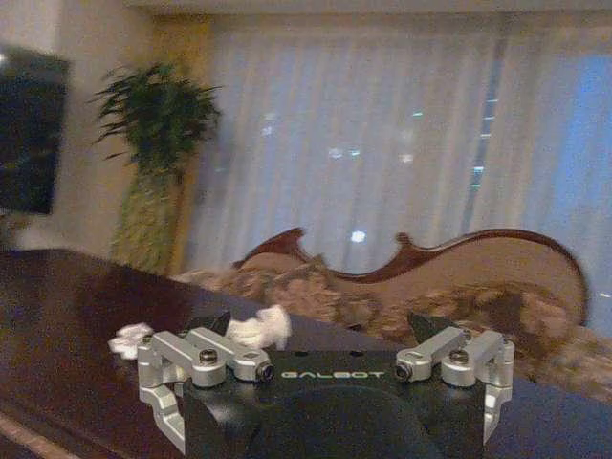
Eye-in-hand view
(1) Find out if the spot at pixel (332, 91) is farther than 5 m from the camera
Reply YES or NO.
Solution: NO
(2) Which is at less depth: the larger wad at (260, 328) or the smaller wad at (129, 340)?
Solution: the smaller wad
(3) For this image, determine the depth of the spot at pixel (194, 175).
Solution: ~3.03 m
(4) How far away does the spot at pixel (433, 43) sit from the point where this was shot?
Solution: ~2.42 m
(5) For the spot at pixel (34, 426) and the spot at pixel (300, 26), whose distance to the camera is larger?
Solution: the spot at pixel (300, 26)
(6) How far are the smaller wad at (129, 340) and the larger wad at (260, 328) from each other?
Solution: ~0.17 m
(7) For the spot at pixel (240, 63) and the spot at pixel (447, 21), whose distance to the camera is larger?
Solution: the spot at pixel (240, 63)
